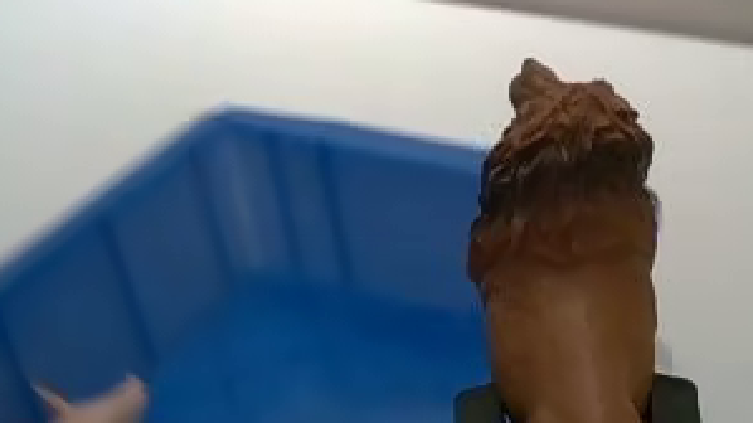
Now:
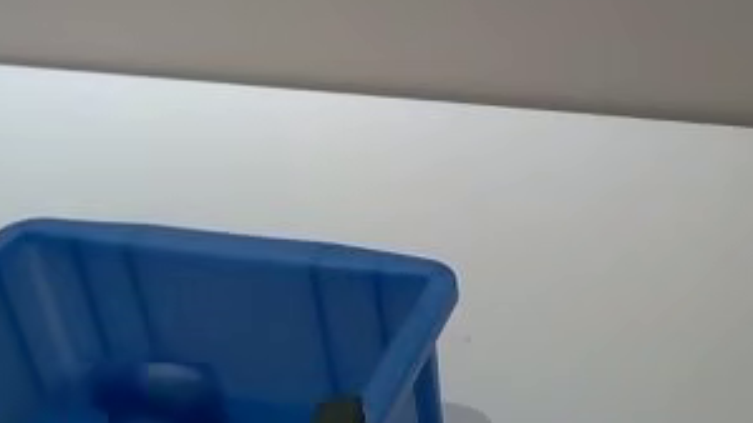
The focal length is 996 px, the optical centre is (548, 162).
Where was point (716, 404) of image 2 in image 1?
out of view
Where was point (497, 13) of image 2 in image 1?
out of view
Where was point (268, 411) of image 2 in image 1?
[446, 320]
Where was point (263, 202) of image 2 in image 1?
[442, 116]
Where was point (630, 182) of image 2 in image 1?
out of view
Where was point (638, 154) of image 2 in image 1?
out of view
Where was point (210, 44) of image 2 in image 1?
out of view
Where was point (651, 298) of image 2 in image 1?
out of view
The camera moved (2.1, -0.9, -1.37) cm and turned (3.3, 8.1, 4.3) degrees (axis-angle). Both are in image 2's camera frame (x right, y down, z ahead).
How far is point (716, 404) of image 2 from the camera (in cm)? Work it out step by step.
Match in image 1: out of view, so can't triangulate
Estimated depth ~ 38.7 cm
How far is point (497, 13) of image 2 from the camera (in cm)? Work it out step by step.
Match in image 1: out of view, so can't triangulate
Estimated depth ~ 58.8 cm
